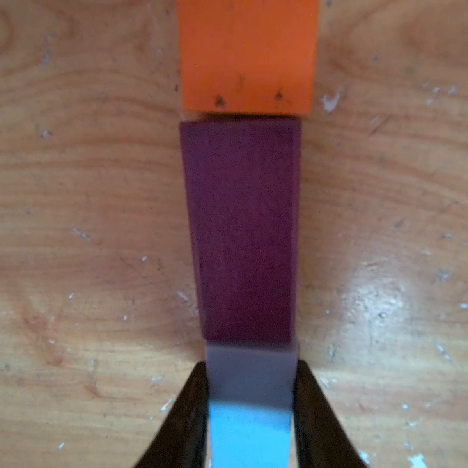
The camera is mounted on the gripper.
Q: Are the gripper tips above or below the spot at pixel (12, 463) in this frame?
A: Above.
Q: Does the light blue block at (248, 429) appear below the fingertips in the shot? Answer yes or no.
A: Yes.
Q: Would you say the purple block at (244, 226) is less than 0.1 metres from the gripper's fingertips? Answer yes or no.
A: yes
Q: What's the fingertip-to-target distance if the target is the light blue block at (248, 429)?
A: Approximately 1.6 centimetres.
